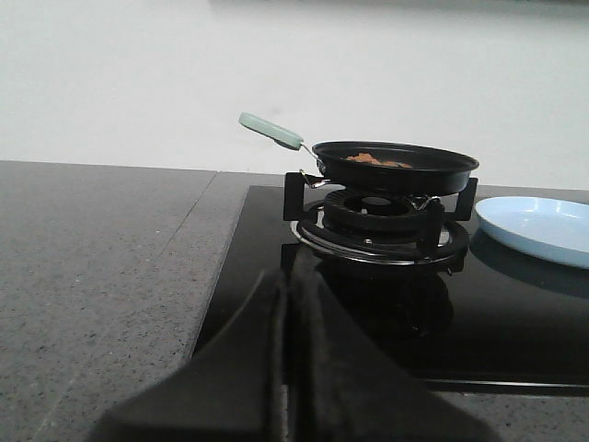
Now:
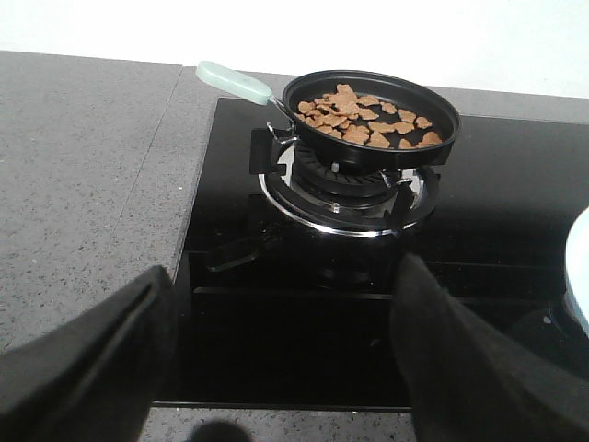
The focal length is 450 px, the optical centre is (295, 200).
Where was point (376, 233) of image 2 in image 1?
[412, 262]
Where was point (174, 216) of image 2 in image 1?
[212, 254]
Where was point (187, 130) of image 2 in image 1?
[222, 205]
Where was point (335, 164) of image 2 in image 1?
[364, 209]
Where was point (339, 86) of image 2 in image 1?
[360, 154]
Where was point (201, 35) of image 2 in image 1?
[234, 144]
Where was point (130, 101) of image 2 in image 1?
[170, 189]
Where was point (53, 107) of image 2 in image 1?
[102, 192]
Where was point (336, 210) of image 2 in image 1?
[369, 242]
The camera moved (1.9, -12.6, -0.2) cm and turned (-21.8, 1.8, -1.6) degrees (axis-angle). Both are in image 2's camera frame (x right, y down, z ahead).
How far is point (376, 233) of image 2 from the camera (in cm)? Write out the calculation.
Same point in image 1: (412, 262)
Lens distortion: small
Without the rotation = (412, 262) rotated by (21.8, -1.8, 1.6) degrees = (400, 92)
Parallax in y = 92 - 233 = -141 px
Pixels from centre = 92 - 200 = -108 px
Depth = (focal length · move down - pixels from centre · move ahead) / parallax = (450 · (-12.6) - (-108) · (-0.2)) / (-141) = (-5670 - 21.6) / (-141) = -5691.6 / (-141) = 40.4 cm
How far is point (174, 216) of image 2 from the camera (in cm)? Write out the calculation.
Same point in image 1: (212, 254)
Lens distortion: small
Without the rotation = (212, 254) rotated by (21.8, -1.8, 1.6) degrees = (195, 77)
Parallax in y = 77 - 216 = -139 px
Pixels from centre = 77 - 200 = -123 px
Depth = (focal length · move down - pixels from centre · move ahead) / parallax = (450 · (-12.6) - (-123) · (-0.2)) / (-139) = (-5670 - 24.6) / (-139) = -5694.6 / (-139) = 41.0 cm
